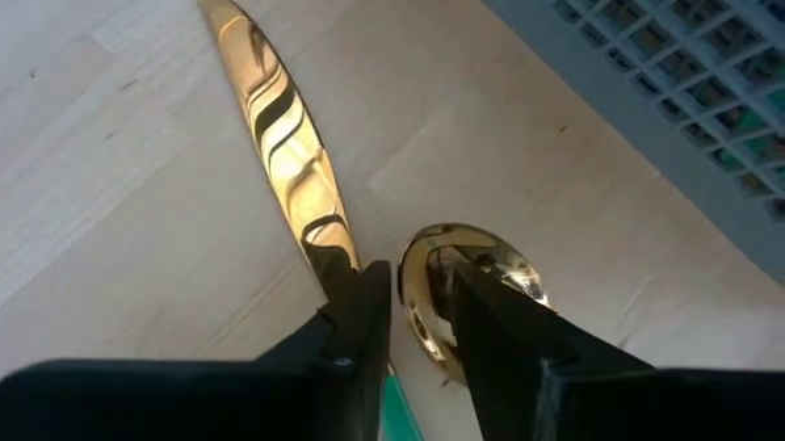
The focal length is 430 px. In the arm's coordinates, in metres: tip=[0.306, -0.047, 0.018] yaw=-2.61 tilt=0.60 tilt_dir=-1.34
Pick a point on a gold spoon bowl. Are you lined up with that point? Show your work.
Gold spoon bowl: at (441, 260)
Going straight down, the gripper lands at: (392, 286)
Offset right in the image ~ 0.015 m
Offset up in the image ~ 0.008 m
Image right, in the arm's axes = (cos(yaw), sin(yaw)) = (cos(-2.61), sin(-2.61)) = (-0.862, -0.507)
Image up, in the arm's axes = (-sin(yaw), cos(yaw)) = (0.507, -0.862)
Move = offset right * image right + offset up * image up = 0.015 * (-0.862, -0.507) + 0.008 * (0.507, -0.862) = (-0.009, -0.015) m
Goal = tip + move = (0.306, -0.047) + (-0.009, -0.015) = (0.297, -0.062) m
Distance to move = sqrt((-0.009)**2 + (-0.015)**2) = 0.017 m
Lined up (within 0.02 m)? 0.017 < 0.02, so yes
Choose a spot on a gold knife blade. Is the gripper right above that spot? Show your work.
Gold knife blade: at (273, 126)
Going straight down, the gripper lands at: (392, 286)
Offset right in the image ~ -0.036 m
Offset up in the image ~ 0.047 m
Image right, in the arm's axes = (cos(yaw), sin(yaw)) = (cos(-2.61), sin(-2.61)) = (-0.862, -0.507)
Image up, in the arm's axes = (-sin(yaw), cos(yaw)) = (0.507, -0.862)
Move = offset right * image right + offset up * image up = -0.036 * (-0.862, -0.507) + 0.047 * (0.507, -0.862) = (0.055, -0.022) m
Goal = tip + move = (0.306, -0.047) + (0.055, -0.022) = (0.361, -0.069) m
Distance to move = sqrt(0.055**2 + (-0.022)**2) = 0.059 m
Lined up (within 0.02 m)? 0.059 >= 0.02, so no
